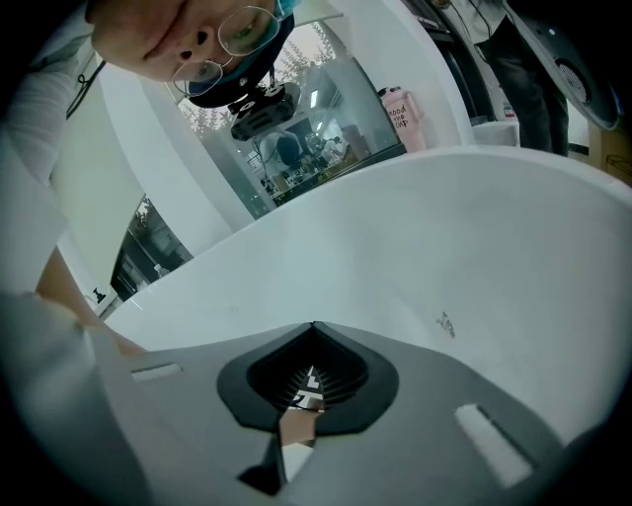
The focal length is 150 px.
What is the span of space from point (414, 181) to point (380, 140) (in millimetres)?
743

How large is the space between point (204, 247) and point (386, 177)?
544mm

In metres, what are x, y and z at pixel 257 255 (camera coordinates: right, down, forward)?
(-0.150, 0.013, 0.361)

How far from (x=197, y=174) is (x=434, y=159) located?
56.9 cm

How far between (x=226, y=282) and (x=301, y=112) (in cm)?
80.8

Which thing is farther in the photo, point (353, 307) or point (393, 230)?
point (353, 307)

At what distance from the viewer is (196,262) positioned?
39.3 cm

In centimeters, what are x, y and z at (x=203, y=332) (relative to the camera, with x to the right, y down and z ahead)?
(-49.5, 36.2, 51.3)

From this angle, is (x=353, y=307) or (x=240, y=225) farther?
(x=240, y=225)

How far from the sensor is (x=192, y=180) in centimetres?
33.8

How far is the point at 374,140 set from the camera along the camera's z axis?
65.4 cm

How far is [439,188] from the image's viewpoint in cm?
12.5

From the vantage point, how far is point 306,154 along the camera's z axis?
2.217 feet

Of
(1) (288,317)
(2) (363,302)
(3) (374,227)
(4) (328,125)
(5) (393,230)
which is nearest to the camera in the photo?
(5) (393,230)

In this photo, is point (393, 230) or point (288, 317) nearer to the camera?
point (393, 230)

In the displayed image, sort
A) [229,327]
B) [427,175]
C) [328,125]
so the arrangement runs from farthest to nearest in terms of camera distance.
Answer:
[328,125]
[229,327]
[427,175]

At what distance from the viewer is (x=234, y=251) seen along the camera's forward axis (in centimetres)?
36.8

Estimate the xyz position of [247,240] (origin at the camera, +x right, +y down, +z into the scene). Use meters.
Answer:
(-0.173, -0.024, 0.352)

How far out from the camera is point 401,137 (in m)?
0.41

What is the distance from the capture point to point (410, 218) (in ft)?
0.56

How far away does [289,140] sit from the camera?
635 millimetres

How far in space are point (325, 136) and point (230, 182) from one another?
21.07 inches

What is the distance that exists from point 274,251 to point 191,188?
12.98 inches
